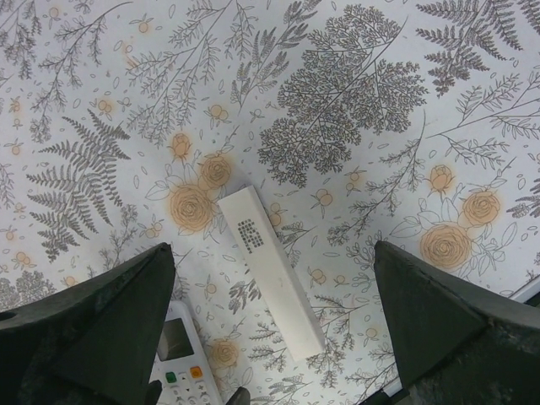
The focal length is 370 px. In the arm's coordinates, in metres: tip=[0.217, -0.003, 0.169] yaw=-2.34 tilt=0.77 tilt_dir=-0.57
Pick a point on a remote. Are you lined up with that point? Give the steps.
Remote: at (241, 207)
Going straight down, the gripper lands at: (312, 204)
Error right in the image ≈ -0.055 m
Error up in the image ≈ -0.001 m
Image right, in the arm's axes = (cos(yaw), sin(yaw)) = (cos(-2.34), sin(-2.34)) = (-0.696, -0.718)
Image up, in the arm's axes = (-sin(yaw), cos(yaw)) = (0.718, -0.696)
Move = error right * image right + error up * image up = -0.055 * (-0.696, -0.718) + (-0.001) * (0.718, -0.696) = (0.038, 0.040) m
Goal = tip + move = (0.217, -0.003) + (0.038, 0.040) = (0.255, 0.037) m
Length of the move = sqrt(0.038^2 + 0.040^2) = 0.055 m
Lined up (within 0.02 m)? 0.055 >= 0.02, so no
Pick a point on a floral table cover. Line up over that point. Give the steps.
Floral table cover: at (418, 121)
Going straight down, the gripper lands at: (312, 204)
Error right in the image ≈ 0.083 m
Error up in the image ≈ 0.067 m
Image right, in the arm's axes = (cos(yaw), sin(yaw)) = (cos(-2.34), sin(-2.34)) = (-0.696, -0.718)
Image up, in the arm's axes = (-sin(yaw), cos(yaw)) = (0.718, -0.696)
Move = error right * image right + error up * image up = 0.083 * (-0.696, -0.718) + 0.067 * (0.718, -0.696) = (-0.010, -0.106) m
Goal = tip + move = (0.217, -0.003) + (-0.010, -0.106) = (0.207, -0.109) m
Length of the move = sqrt((-0.010)^2 + (-0.106)^2) = 0.106 m
Lined up before the move (within 0.02 m)? 0.106 >= 0.02, so no
